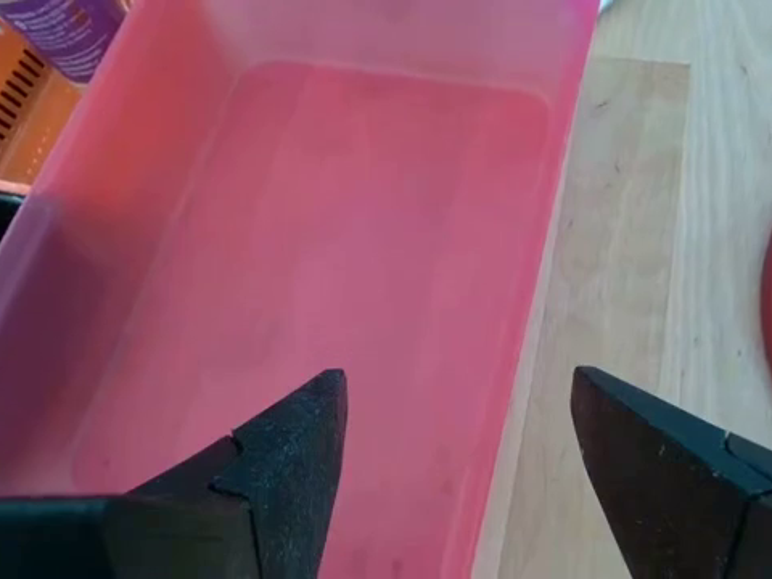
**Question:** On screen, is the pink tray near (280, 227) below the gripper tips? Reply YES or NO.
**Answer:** NO.

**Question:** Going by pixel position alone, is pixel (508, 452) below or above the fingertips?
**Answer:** Below.

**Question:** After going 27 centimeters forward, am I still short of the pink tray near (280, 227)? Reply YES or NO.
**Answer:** NO.

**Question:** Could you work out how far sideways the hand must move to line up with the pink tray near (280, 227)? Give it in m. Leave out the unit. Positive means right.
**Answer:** -0.071

